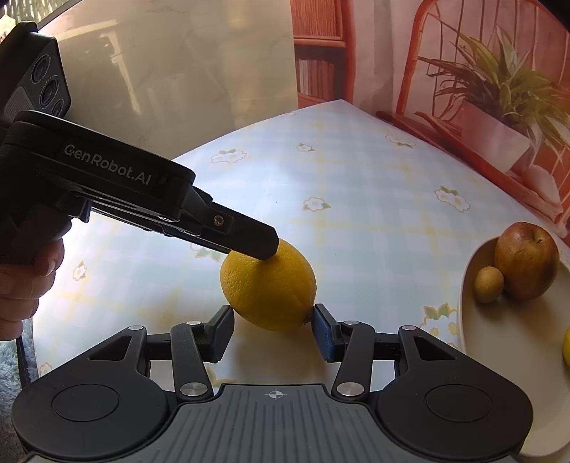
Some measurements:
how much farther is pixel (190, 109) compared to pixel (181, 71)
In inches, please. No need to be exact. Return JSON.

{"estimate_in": 5}

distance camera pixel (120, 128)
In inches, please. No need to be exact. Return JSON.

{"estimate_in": 34}

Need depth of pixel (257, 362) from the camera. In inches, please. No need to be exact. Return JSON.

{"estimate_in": 6}

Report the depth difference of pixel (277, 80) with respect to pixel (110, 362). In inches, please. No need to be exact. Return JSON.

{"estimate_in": 28}

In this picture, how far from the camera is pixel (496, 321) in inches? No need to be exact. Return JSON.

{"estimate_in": 6}

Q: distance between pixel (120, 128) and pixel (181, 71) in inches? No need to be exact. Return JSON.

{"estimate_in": 14}

